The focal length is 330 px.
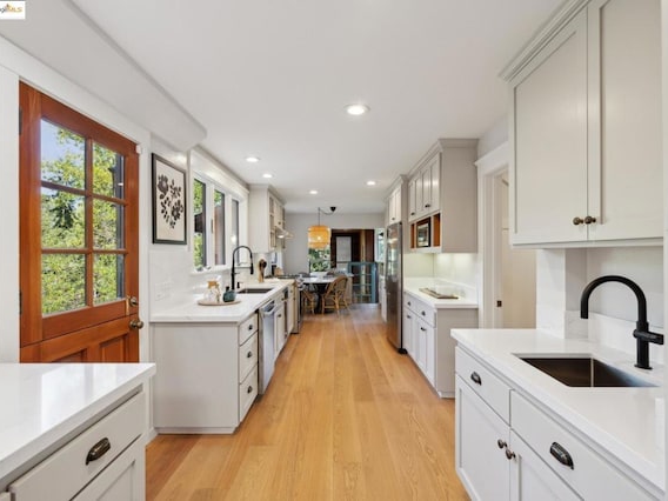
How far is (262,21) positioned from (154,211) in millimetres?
1585

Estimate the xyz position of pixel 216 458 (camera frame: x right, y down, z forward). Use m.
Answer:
(-0.75, 1.34, 2.19)

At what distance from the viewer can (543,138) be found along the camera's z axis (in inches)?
58.5

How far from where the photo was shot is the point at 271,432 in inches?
98.0

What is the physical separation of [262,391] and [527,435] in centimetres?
240

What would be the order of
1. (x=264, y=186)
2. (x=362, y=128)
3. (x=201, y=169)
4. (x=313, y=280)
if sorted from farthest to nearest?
(x=313, y=280)
(x=264, y=186)
(x=201, y=169)
(x=362, y=128)

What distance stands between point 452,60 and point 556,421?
174 cm

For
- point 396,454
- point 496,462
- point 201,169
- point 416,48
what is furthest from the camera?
point 201,169

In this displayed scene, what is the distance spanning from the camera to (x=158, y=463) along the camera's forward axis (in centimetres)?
213

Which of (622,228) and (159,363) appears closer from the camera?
(622,228)

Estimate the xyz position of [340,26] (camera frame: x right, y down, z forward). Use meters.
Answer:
(0.03, -1.02, 1.51)

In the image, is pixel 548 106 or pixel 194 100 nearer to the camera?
pixel 548 106

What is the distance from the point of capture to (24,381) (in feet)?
3.69

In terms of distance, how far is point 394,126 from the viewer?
9.06 feet

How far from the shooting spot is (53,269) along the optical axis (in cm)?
162

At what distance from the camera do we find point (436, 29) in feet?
5.02

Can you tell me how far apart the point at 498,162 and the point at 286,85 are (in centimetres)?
179

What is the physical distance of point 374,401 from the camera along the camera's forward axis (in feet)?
9.78

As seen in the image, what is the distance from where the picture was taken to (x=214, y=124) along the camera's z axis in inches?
107

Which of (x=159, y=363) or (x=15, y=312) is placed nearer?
(x=15, y=312)

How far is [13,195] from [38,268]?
1.06 feet

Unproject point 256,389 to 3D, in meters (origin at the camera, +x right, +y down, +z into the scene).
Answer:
(-0.68, 1.24, 2.99)

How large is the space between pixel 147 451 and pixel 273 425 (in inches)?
33.2
